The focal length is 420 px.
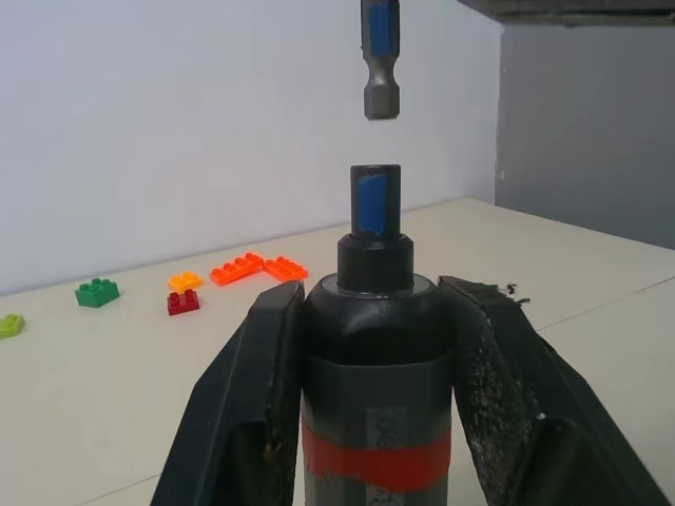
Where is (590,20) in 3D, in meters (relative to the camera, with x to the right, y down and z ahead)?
(0.053, -0.050, 0.086)

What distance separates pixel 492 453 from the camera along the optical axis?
7.0 cm

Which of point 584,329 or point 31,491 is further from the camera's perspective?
point 584,329

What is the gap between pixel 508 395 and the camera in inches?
2.49

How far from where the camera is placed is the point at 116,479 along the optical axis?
0.771 feet

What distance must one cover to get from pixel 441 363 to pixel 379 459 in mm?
22

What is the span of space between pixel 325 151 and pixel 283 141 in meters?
0.068

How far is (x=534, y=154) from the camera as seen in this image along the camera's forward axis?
0.702 m

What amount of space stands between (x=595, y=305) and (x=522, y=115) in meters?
0.448

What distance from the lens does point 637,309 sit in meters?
0.355

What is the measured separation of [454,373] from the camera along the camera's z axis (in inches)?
3.41

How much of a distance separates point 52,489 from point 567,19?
0.313 m

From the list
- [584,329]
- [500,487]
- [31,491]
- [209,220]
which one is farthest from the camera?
[209,220]

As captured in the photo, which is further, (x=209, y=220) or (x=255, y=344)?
(x=209, y=220)

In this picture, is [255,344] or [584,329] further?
[584,329]

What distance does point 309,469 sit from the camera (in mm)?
92

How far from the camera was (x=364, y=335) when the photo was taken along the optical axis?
3.13 inches

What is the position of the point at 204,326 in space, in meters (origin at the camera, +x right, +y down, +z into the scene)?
(-0.129, 0.070, 0.405)

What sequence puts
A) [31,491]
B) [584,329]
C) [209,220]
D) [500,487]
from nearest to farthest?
1. [500,487]
2. [31,491]
3. [584,329]
4. [209,220]

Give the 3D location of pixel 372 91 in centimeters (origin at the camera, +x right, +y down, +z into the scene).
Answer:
(0.7, -3.1, 7.9)

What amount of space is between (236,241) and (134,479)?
426 millimetres

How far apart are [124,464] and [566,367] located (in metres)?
0.265

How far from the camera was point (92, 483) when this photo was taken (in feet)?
0.765
